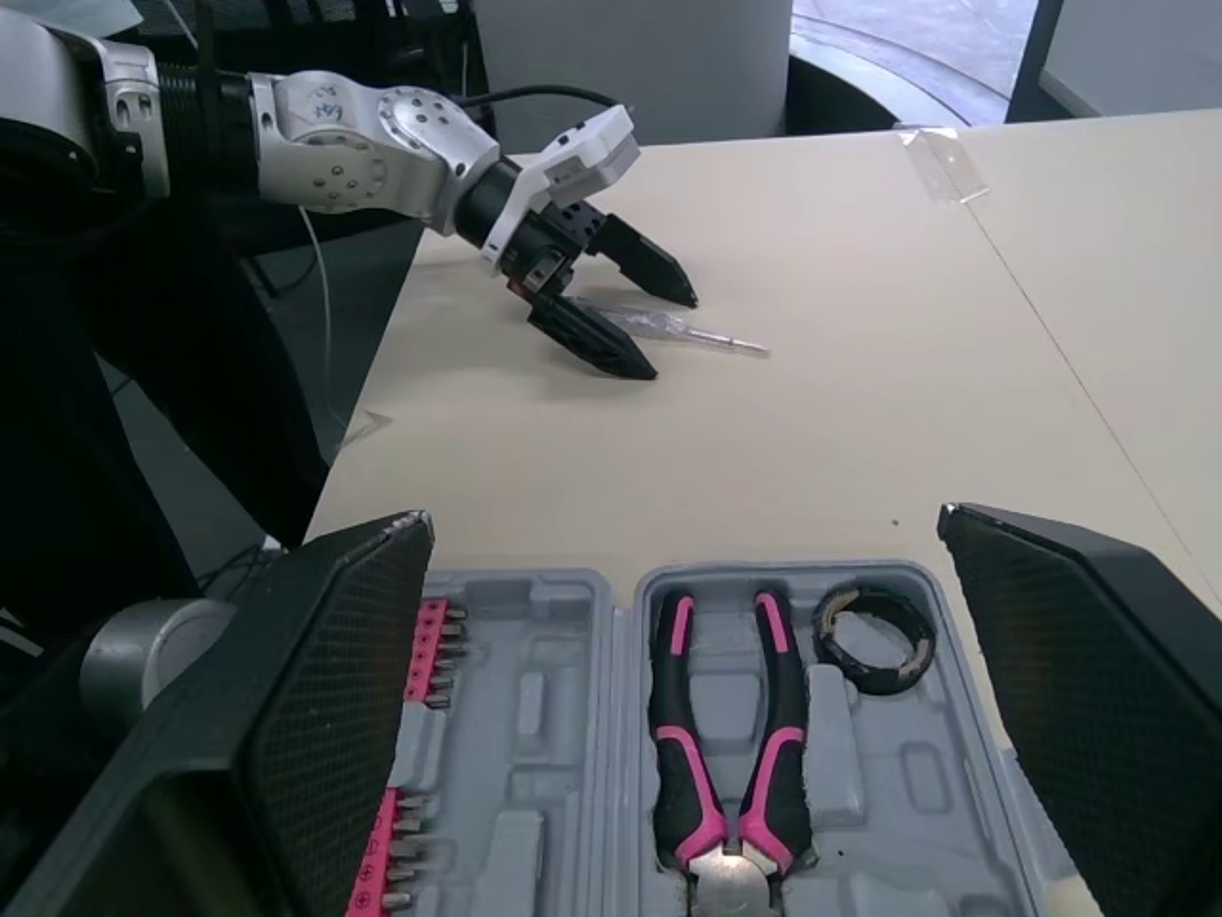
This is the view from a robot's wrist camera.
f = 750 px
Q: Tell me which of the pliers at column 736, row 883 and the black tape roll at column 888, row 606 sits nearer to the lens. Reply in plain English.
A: The pliers.
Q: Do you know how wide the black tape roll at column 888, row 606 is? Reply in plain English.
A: About 0.045 m across.
